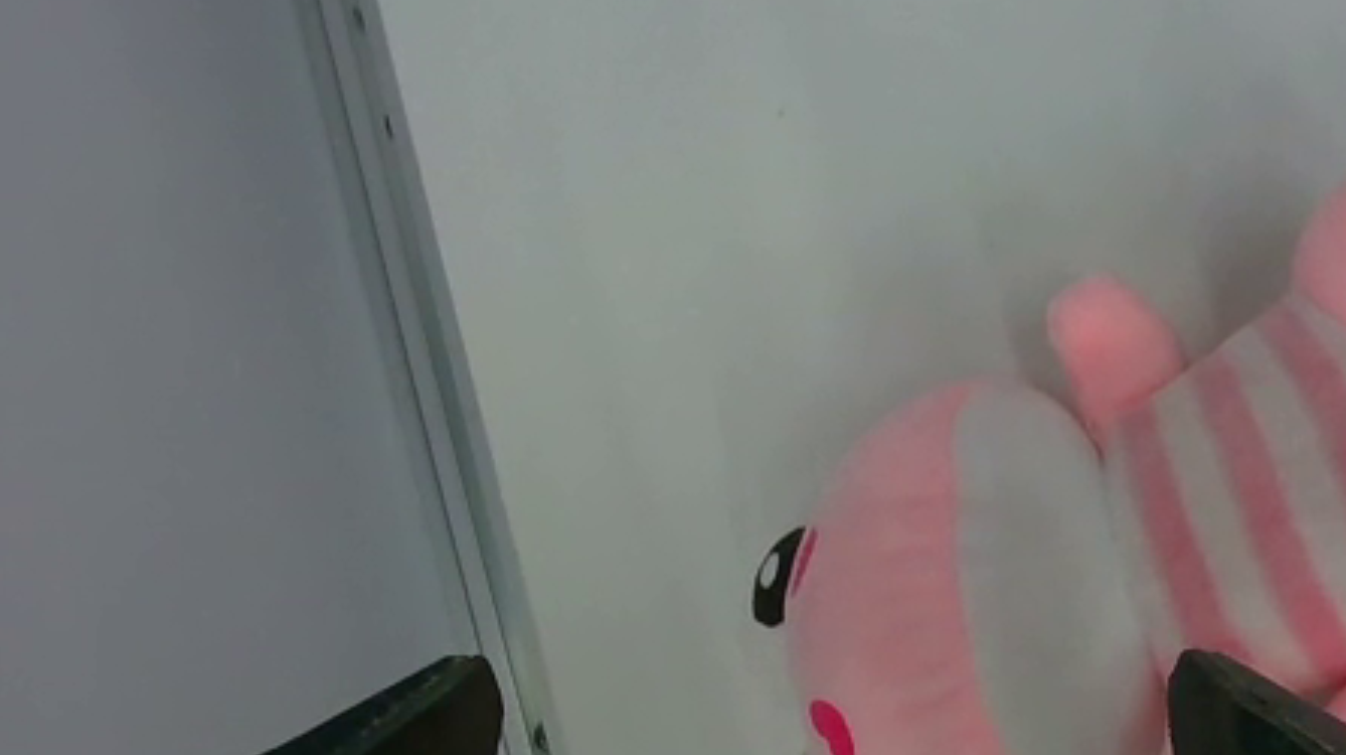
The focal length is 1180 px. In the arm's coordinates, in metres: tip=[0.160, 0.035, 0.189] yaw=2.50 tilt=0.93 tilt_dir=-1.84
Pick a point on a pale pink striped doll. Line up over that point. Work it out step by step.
Pale pink striped doll: at (1320, 502)
Spot straight below the gripper: (1045, 618)
Offset right in the picture ≈ 0.049 m
Offset up in the picture ≈ 0.023 m
Picture right, in the arm's axes = (cos(yaw), sin(yaw)) = (cos(2.50), sin(2.50)) = (-0.801, 0.598)
Picture up, in the arm's axes = (-sin(yaw), cos(yaw)) = (-0.598, -0.801)
Move = offset right · picture right + offset up · picture up = 0.049 · (-0.801, 0.598) + 0.023 · (-0.598, -0.801) = (-0.053, 0.011) m
Goal = tip + move = (0.160, 0.035) + (-0.053, 0.011) = (0.107, 0.046) m
Distance to move = √((-0.053)² + 0.011²) = 0.054 m
Lined up to begin with (within 0.02 m)? 0.054 ≥ 0.02, so no
